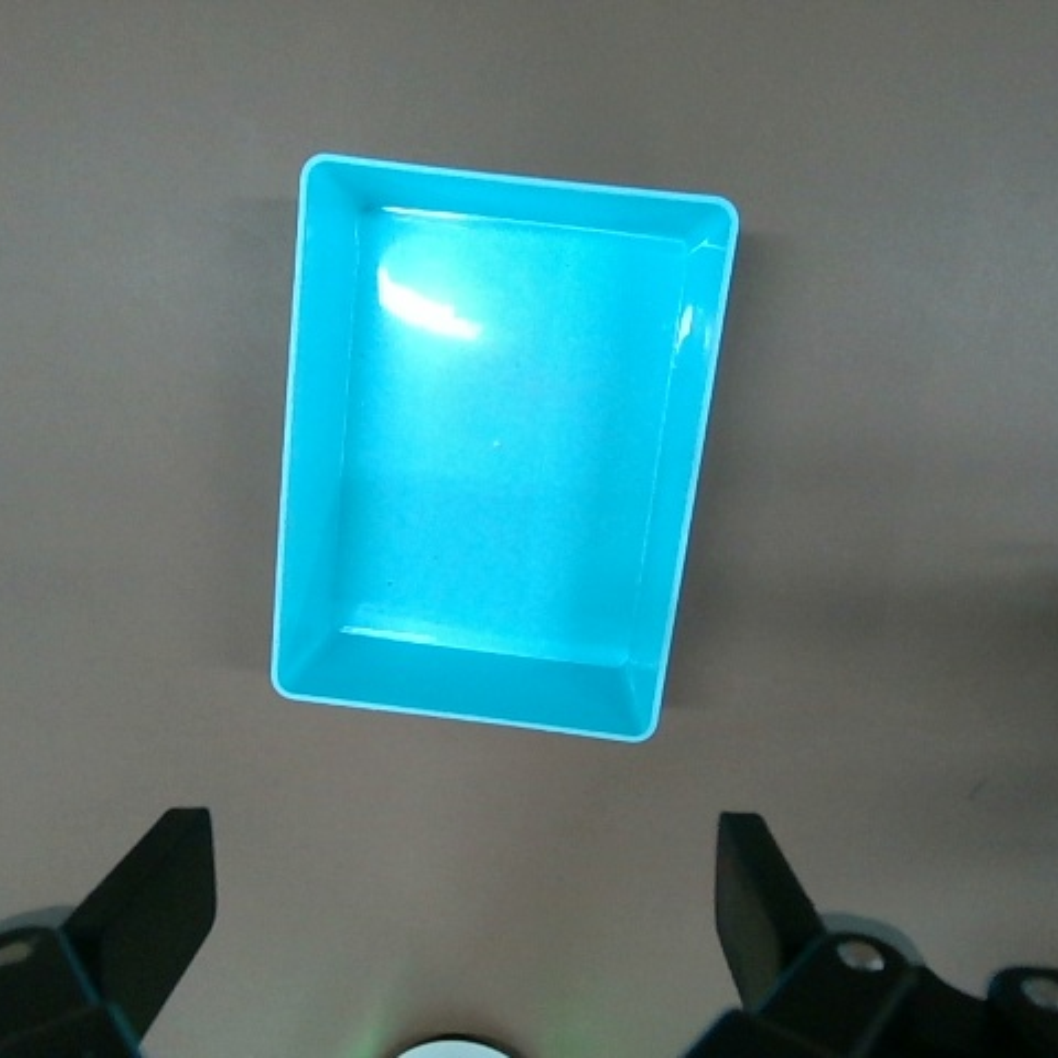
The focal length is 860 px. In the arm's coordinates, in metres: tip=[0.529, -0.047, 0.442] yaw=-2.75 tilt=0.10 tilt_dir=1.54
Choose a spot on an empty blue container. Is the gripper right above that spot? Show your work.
Empty blue container: at (501, 439)
Where the gripper would land: (529, 514)
Offset right in the image: about -0.017 m
Offset up in the image: about 0.053 m
Image right, in the arm's axes = (cos(yaw), sin(yaw)) = (cos(-2.75), sin(-2.75)) = (-0.924, -0.382)
Image up, in the arm's axes = (-sin(yaw), cos(yaw)) = (0.382, -0.924)
Move = offset right * image right + offset up * image up = -0.017 * (-0.924, -0.382) + 0.053 * (0.382, -0.924) = (0.036, -0.042) m
New position = tip + move = (0.529, -0.047) + (0.036, -0.042) = (0.565, -0.089) m
Distance to move = sqrt(0.036^2 + (-0.042)^2) = 0.055 m
Lined up (within 0.02 m)? 0.055 >= 0.02, so no
